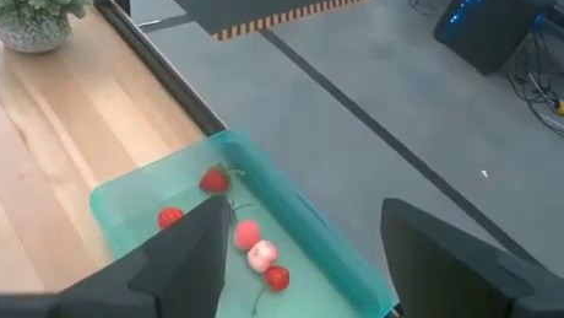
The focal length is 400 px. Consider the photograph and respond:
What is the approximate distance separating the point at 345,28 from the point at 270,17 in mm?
514

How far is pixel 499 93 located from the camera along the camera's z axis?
255.7 centimetres

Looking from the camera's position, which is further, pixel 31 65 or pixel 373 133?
pixel 373 133

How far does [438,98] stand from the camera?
2.362 metres

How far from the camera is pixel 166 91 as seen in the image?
0.567 m

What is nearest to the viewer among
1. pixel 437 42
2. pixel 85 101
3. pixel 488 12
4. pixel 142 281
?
pixel 142 281

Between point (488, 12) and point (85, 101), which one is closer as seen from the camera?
point (85, 101)

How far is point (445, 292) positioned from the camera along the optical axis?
0.253 ft

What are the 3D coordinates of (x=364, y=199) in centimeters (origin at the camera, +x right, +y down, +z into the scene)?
(35.3, 17.2, 172.2)

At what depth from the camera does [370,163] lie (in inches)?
73.83

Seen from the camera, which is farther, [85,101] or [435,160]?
[435,160]

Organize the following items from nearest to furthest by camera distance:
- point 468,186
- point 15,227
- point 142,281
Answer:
point 142,281 → point 15,227 → point 468,186

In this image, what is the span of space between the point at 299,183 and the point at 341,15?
1563mm

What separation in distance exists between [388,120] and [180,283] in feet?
7.034

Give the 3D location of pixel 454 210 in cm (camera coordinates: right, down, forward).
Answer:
(77.1, 23.0, 181.1)

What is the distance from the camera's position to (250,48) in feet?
7.352

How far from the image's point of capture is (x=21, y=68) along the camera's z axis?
52.3 cm

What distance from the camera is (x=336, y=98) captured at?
2.129 meters

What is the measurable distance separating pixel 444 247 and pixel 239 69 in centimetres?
208.6

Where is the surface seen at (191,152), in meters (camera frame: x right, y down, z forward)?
(-0.101, -0.007, 0.444)

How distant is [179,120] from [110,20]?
0.778 ft

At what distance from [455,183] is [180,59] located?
58.54 inches

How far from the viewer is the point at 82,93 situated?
1.721ft
